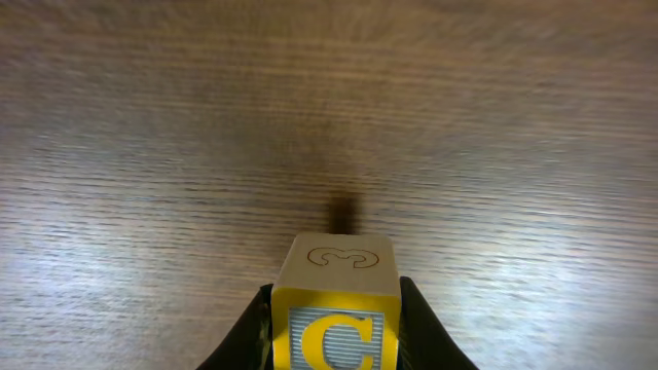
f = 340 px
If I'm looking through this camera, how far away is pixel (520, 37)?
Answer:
It's about 9.7 cm away.
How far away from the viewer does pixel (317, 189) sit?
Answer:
Depth: 11.2 cm.
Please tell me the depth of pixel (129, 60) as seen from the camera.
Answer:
The depth is 10.0 cm.
